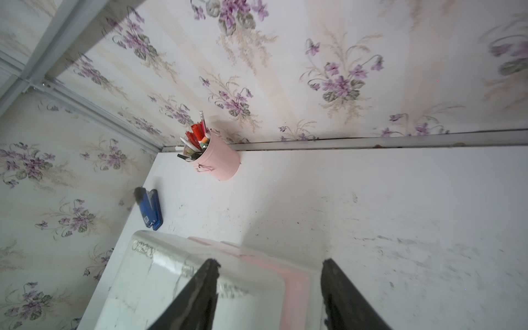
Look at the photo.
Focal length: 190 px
How far away from the fingertips is the pink pen cup located at column 220, row 163?
[A] 39.0 cm
[B] 77.2 cm
[C] 153.2 cm
[D] 303.7 cm
Answer: A
